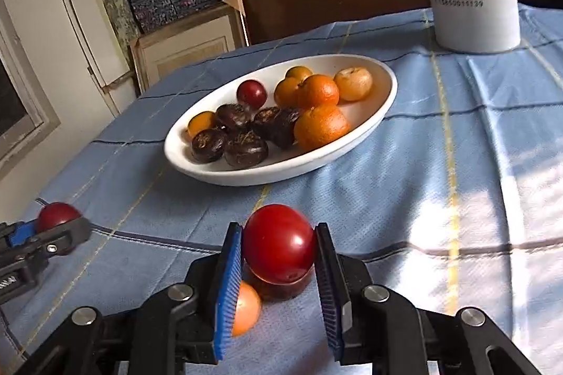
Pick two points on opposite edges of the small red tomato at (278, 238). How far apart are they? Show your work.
Actual size ≈ 3.0 cm
Edges: (278, 204), (278, 284)
Size in the image = 284 - 204 = 80 px
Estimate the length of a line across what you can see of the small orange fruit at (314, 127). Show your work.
Actual size ≈ 4.4 cm
Edges: (295, 138), (342, 113)
Size in the image = √((342 - 295)² + (138 - 113)²) = 53 px
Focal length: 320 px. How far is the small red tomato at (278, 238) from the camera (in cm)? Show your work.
Distance from the camera = focal length × actual size / size in the image = 320 × 3.0 / 80 = 12.0 cm
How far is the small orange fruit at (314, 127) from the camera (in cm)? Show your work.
Distance from the camera = focal length × actual size / size in the image = 320 × 4.4 / 53 = 26.6 cm
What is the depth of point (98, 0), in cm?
130.6
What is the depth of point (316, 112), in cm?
26.0
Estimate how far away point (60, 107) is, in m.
1.187
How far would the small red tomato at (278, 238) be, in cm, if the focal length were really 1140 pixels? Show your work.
Distance from the camera = focal length × actual size / size in the image = 1140 × 3.0 / 80 = 42.8 cm
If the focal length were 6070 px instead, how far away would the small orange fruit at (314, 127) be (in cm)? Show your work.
Distance from the camera = focal length × actual size / size in the image = 6070 × 4.4 / 53 = 503.9 cm
